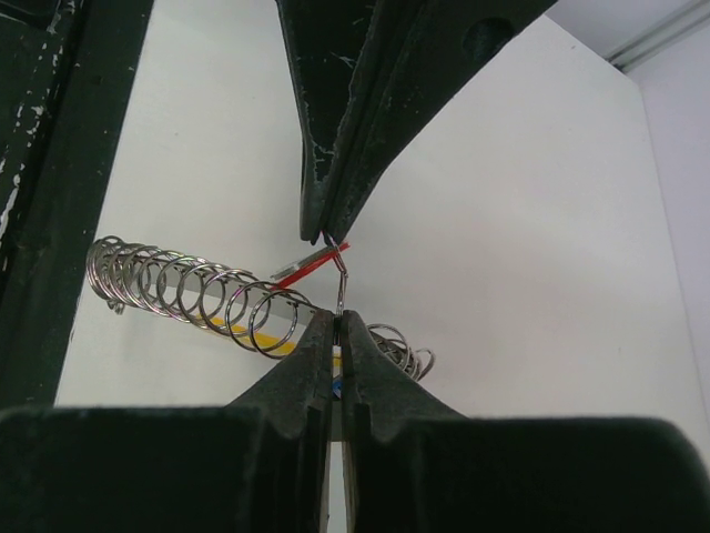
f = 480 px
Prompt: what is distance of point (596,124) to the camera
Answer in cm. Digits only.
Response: 64.0

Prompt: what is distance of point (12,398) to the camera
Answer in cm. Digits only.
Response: 22.3

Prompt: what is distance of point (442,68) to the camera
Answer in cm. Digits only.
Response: 8.6

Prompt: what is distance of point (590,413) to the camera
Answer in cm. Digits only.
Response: 46.5

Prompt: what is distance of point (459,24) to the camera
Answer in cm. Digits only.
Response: 7.8

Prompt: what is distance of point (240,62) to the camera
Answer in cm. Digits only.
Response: 34.5

